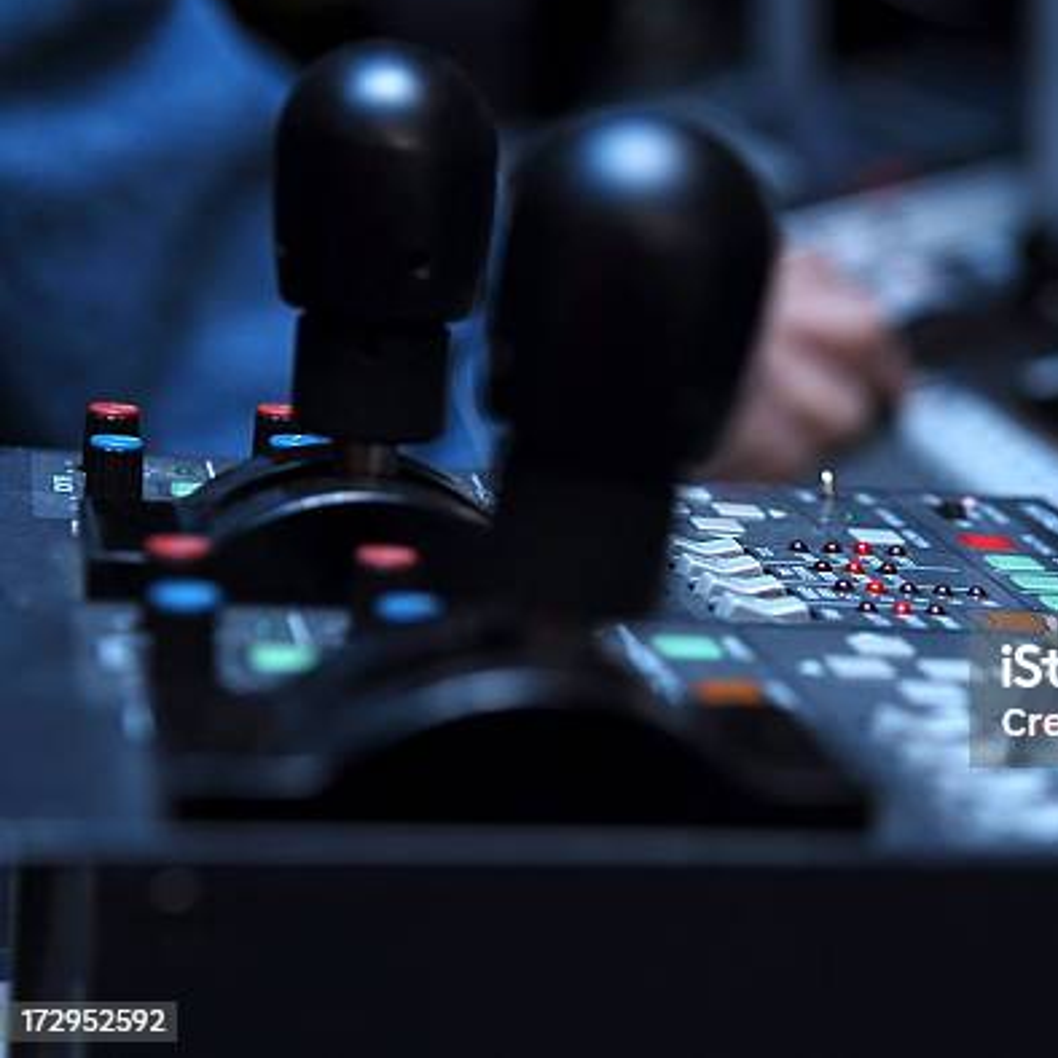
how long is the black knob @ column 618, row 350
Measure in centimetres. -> About 7.8 centimetres, I think.
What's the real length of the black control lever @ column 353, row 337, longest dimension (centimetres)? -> Probably 9.6 centimetres.
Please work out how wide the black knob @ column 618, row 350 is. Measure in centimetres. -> Around 3.8 centimetres across.
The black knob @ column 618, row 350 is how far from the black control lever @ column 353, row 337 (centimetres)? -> Around 8.2 centimetres.
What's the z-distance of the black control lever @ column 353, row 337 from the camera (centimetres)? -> It's roughly 69.6 centimetres from the lens.
